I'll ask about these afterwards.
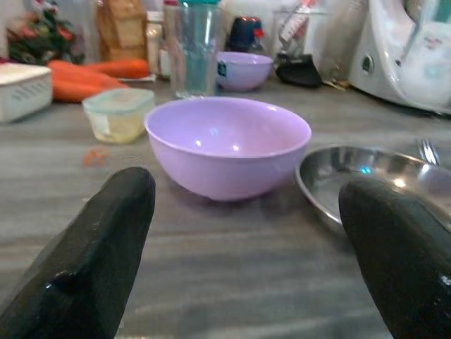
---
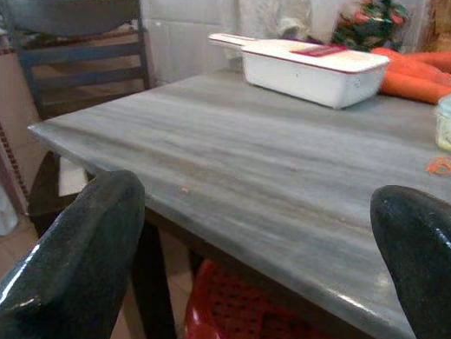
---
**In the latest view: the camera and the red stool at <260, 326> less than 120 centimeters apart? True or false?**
True.

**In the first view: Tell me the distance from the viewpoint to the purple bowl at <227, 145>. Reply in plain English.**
The estimated depth of the purple bowl at <227, 145> from the camera is 30.6 centimeters.

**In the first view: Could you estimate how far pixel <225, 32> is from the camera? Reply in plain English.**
From where the picture was taken, pixel <225, 32> is about 66.9 centimeters away.

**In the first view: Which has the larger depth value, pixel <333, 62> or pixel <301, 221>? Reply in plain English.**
Of pixel <333, 62> and pixel <301, 221>, the camera is farther from pixel <333, 62>.

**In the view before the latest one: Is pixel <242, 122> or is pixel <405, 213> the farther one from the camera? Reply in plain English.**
Between pixel <242, 122> and pixel <405, 213>, the more distant from the lens is pixel <242, 122>.

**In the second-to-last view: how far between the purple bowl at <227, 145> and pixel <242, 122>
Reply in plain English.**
A string stretched from the purple bowl at <227, 145> to pixel <242, 122> would measure 3.0 centimeters.

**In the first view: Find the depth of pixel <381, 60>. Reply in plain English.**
Pixel <381, 60> lies at roughly 53.4 centimeters from the camera.

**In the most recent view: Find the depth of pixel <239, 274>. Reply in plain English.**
The distance between the lens and pixel <239, 274> is 26.0 centimeters.

